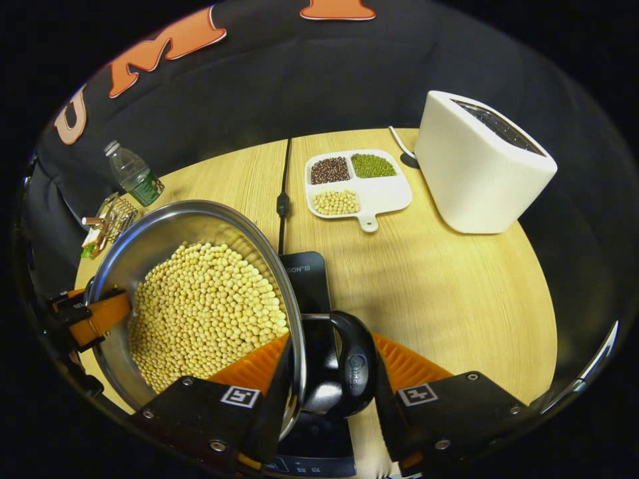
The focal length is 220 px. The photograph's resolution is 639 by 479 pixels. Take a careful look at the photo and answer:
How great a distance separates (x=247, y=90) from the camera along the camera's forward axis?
0.28m

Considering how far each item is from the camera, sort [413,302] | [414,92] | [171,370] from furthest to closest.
1. [414,92]
2. [413,302]
3. [171,370]

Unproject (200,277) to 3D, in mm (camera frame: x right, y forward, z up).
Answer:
(-112, 175, -39)

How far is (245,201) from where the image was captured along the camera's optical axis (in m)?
0.33

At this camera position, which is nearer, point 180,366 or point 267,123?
point 180,366

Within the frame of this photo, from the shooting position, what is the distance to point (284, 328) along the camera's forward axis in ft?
0.46

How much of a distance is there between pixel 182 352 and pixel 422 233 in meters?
0.31

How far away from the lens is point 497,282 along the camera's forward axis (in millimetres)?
199

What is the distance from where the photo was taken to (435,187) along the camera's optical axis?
25.6 cm

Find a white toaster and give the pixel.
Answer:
(481,167)

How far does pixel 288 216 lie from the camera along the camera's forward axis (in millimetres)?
290

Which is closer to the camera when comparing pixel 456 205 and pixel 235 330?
pixel 235 330

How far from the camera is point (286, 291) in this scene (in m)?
0.11

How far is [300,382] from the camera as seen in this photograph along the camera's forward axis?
0.08 meters

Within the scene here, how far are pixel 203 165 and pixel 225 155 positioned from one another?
0.200 feet

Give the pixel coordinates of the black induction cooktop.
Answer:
[308,286]

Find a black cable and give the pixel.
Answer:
(283, 196)

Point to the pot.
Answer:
(198, 313)

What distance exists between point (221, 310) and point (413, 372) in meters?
0.15

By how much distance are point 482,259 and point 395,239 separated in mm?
127

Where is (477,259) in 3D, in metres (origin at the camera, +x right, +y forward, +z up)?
(0.206, 0.222, -0.028)
